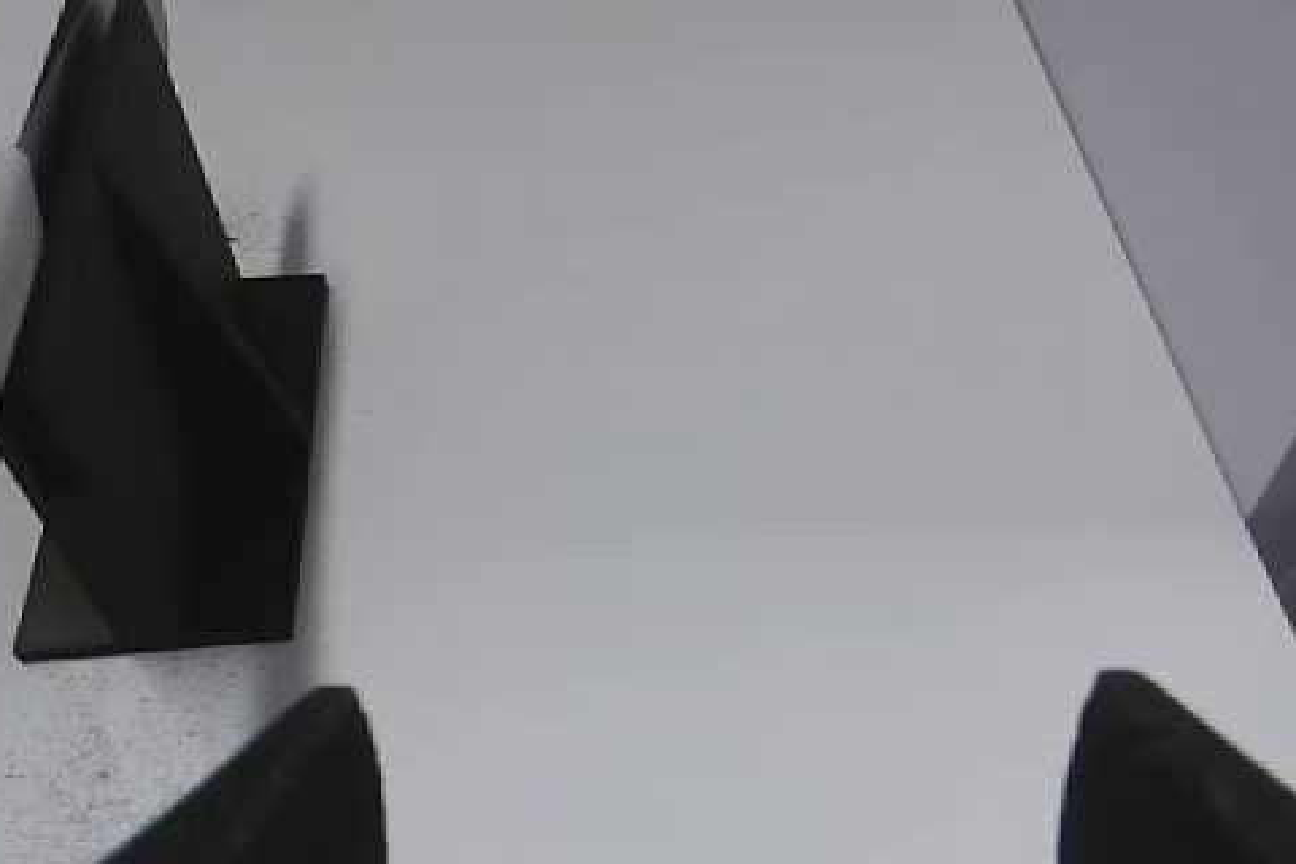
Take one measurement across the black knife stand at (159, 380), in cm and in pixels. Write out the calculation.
Real span: about 16.9 cm
Edges: (134, 651), (184, 119)
Apparent span = sqrt((184 - 134)^2 + (651 - 119)^2) = 534 px
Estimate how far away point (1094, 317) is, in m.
0.494
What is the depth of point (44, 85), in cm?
35.4
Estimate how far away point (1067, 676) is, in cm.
40.0
